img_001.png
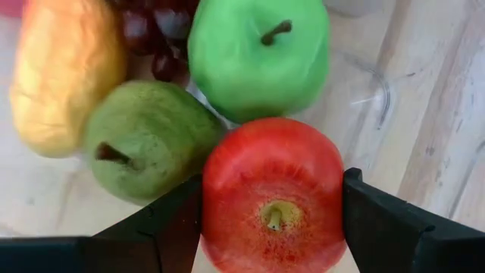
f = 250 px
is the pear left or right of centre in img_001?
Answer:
left
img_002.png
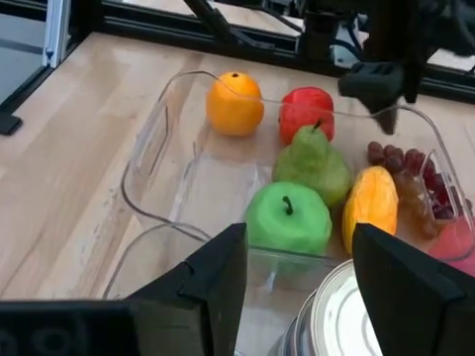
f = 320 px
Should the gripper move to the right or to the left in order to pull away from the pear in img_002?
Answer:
left
